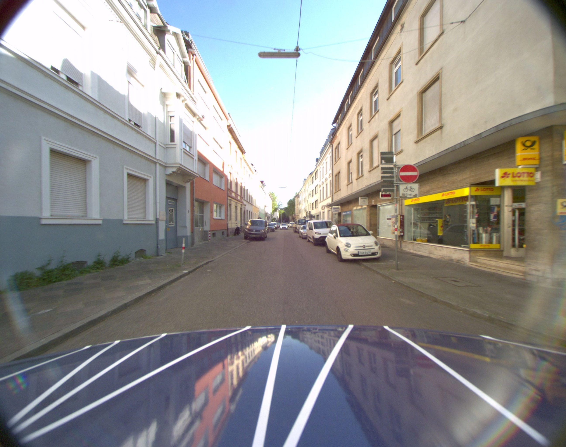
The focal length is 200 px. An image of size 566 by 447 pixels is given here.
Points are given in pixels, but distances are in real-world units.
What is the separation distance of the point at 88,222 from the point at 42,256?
146 cm

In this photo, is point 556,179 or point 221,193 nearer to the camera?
point 556,179

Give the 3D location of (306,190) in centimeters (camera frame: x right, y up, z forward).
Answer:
(625, 978, 5560)

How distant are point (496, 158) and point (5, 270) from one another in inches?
477

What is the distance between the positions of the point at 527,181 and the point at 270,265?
7385mm

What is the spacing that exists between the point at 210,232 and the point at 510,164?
15.5 metres

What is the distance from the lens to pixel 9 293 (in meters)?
4.13

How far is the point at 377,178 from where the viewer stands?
1296 centimetres

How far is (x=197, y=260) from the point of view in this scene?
8957 mm

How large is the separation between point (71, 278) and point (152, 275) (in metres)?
1.80

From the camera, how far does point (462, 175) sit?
6.60 m

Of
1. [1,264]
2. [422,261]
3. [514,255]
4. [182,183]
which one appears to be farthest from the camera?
[182,183]

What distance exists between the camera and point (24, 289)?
4341mm

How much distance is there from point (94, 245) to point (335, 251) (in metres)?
8.39

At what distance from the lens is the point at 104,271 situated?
20.6ft

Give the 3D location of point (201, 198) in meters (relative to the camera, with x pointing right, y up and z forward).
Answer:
(-5.66, 1.82, 13.57)

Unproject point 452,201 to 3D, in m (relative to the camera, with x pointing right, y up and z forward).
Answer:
(6.42, 0.92, 7.60)

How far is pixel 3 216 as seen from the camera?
4145 mm

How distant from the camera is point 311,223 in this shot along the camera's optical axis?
15.0 m

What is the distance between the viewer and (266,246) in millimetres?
14467

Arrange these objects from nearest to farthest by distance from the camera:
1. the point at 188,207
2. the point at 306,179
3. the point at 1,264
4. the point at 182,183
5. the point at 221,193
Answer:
the point at 1,264, the point at 182,183, the point at 188,207, the point at 221,193, the point at 306,179

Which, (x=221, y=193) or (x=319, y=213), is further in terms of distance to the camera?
(x=319, y=213)

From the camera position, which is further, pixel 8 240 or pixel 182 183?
pixel 182 183
